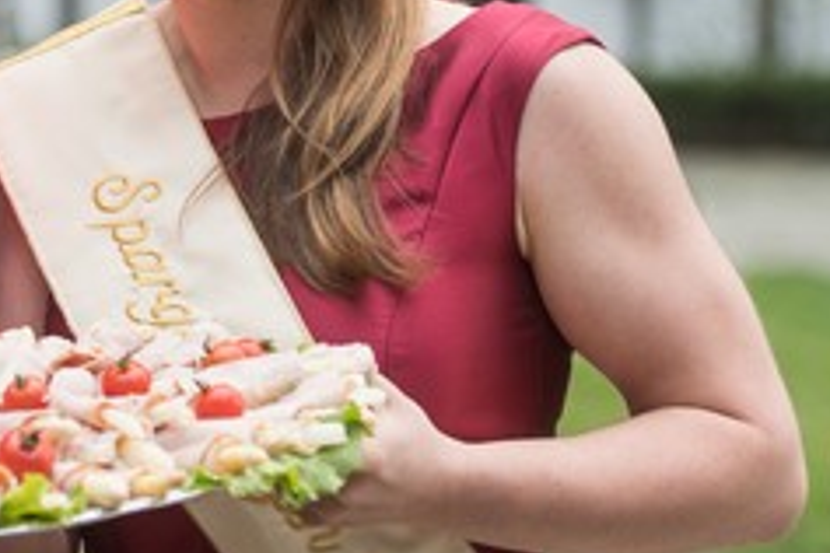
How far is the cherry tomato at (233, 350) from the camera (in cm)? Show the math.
Edges: (201, 361), (273, 346)
True size ~ 5.4 cm
Apparent size = sqrt((273 - 201)**2 + (361 - 346)**2) = 74 px
Focal length ~ 2970 px
Distance = focal length * true size / apparent size = 2970 * 5.4 / 74 = 216.7 cm
